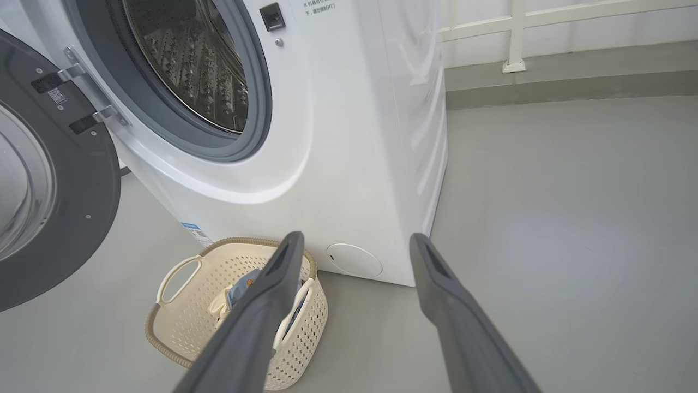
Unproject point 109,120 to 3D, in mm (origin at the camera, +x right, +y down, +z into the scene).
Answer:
(-413, -128, 451)

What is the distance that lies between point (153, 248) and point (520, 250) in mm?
999

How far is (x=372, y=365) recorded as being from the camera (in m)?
0.41

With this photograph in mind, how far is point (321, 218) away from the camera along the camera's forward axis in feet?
1.38

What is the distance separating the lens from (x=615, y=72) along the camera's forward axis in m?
0.72

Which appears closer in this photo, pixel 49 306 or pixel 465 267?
pixel 465 267

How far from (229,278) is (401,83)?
1.645 feet

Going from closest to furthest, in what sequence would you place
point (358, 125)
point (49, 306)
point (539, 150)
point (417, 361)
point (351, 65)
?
point (351, 65) < point (358, 125) < point (417, 361) < point (539, 150) < point (49, 306)

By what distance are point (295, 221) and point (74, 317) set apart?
29.66 inches

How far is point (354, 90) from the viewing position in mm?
253

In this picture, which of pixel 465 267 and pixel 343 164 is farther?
pixel 465 267

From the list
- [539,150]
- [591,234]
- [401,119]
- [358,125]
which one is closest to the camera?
[358,125]

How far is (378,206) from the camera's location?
1.155 feet

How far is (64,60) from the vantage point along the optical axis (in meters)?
0.39

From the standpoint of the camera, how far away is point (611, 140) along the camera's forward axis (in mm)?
616

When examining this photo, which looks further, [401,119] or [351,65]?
[401,119]

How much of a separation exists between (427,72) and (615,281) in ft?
1.42

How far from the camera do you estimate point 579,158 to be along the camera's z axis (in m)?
0.60

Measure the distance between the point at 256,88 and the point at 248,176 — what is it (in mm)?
170

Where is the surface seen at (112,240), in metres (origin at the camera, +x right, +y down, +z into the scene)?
(-0.855, 0.166, 0.948)

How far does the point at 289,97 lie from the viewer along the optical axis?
30.9 cm

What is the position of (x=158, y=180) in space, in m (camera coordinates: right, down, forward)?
(-0.380, -0.029, 0.533)

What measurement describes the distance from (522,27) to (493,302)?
2.748ft
